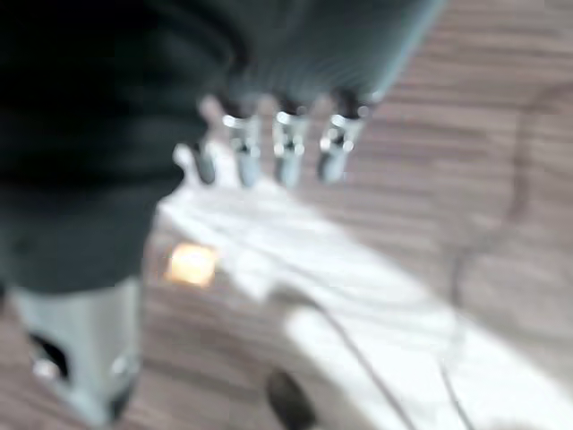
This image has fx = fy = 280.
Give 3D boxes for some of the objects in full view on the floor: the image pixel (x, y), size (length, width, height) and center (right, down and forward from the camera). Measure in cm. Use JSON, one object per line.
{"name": "orange glowing block", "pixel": [193, 264], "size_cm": [9.4, 8.4, 2.6], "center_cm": [-20.0, 10.5, 59.1]}

